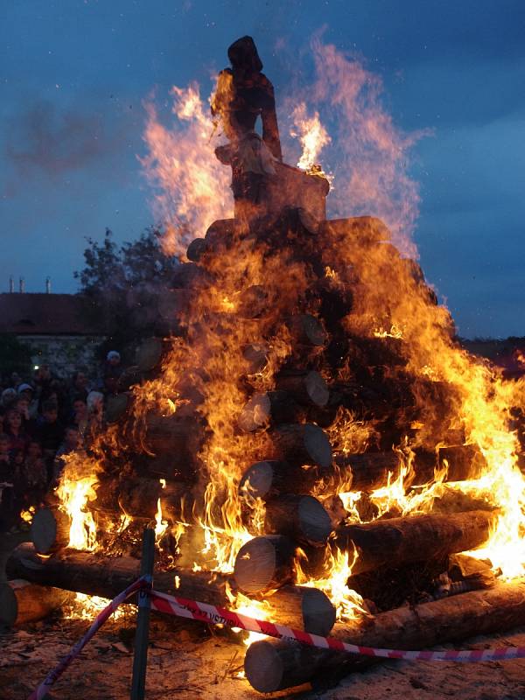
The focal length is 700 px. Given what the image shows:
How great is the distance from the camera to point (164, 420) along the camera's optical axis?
301 inches

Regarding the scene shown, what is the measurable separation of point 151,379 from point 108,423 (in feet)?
2.42

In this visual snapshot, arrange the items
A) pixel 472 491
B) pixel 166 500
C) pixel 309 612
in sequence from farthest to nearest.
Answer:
pixel 472 491, pixel 166 500, pixel 309 612

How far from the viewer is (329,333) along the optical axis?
860 cm

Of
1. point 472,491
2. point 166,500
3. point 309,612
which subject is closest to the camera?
point 309,612

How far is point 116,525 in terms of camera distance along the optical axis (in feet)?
27.0

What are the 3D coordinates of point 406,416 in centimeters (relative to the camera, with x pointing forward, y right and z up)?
(830, 171, -80)

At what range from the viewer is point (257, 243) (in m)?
8.66

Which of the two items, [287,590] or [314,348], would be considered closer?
[287,590]

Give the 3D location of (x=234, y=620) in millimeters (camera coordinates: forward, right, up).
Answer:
(4973, -203, -1929)

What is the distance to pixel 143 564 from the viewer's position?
4.87m

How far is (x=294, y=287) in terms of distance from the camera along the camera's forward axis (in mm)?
8156

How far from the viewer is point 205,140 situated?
34.2 feet

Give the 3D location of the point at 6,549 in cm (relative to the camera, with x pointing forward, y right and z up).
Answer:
(1007, -369, -287)

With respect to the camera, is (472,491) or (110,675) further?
(472,491)

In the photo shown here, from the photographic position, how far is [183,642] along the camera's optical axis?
6465 millimetres

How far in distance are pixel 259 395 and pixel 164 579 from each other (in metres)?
1.97

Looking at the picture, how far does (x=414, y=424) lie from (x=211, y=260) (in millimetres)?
3251

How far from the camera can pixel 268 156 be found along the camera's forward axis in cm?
930

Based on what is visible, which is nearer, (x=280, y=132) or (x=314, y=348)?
(x=314, y=348)

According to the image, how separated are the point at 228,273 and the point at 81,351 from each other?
34.9 m

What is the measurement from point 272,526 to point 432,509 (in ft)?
11.0

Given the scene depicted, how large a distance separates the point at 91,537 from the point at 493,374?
19.0 feet
